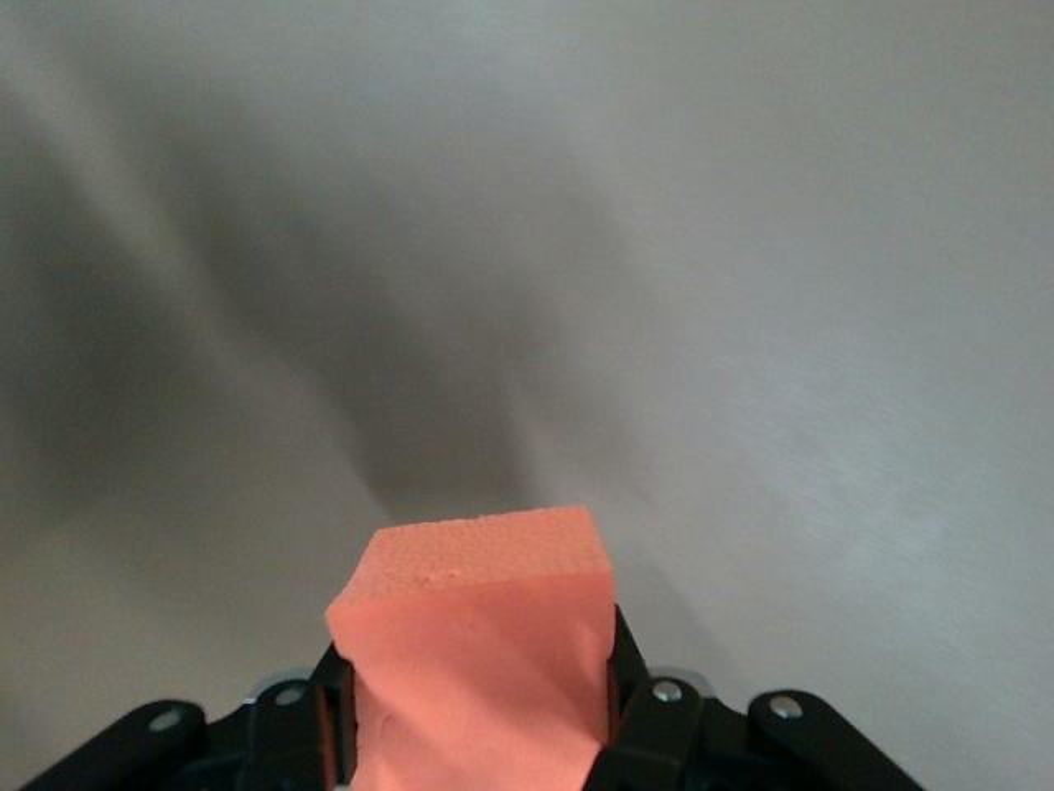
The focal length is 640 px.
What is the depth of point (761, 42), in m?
0.230
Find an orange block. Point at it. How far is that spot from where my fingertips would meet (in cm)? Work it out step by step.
Where the fingertips would meet: at (489, 630), depth ≈ 16.4 cm
Orange block: at (473, 625), depth ≈ 12.2 cm
Forward = object depth - fingertip depth = 12.2 - 16.4 = -4.2 cm
Right of the fingertips ≈ 0.0 cm
Down from the fingertips ≈ -1.6 cm
Distance = √(forward² + right² + down²) = √((-4.2)² + 0.0² + (-1.6)²) = 4.5 cm
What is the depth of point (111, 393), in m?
0.294
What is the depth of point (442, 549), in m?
0.141
